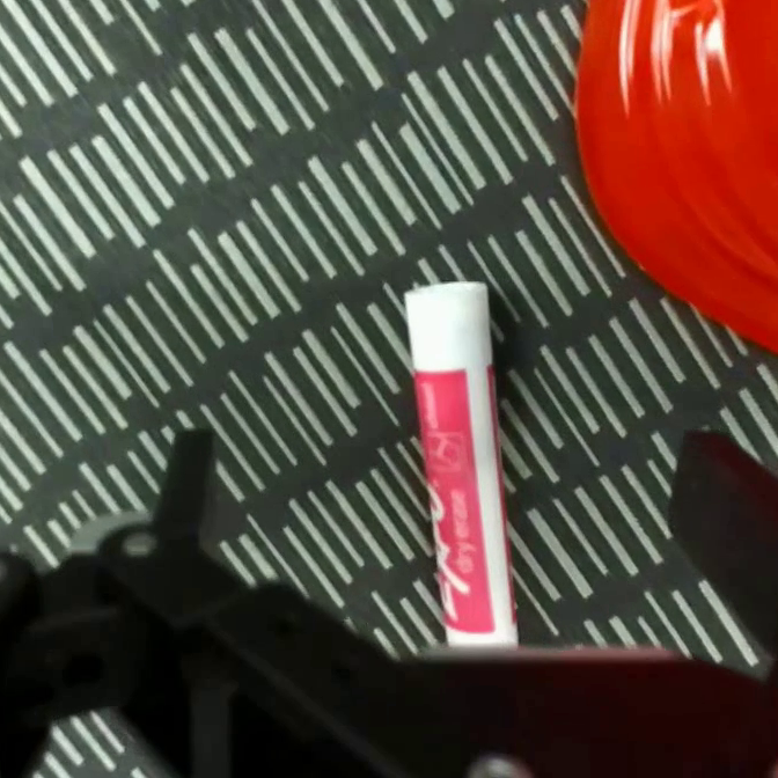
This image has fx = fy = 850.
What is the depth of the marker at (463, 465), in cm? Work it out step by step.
True span ~ 1.7 cm
Edge pixels: (423, 469), (501, 462)
Span in pixels = sqrt((501 - 423)**2 + (469 - 462)**2) = 78 px
Depth = focal length * true span / span in pixels = 850 * 1.7 / 78 = 18.5 cm
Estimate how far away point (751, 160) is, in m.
0.180
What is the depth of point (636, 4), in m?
0.177
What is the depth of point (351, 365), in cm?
20.4
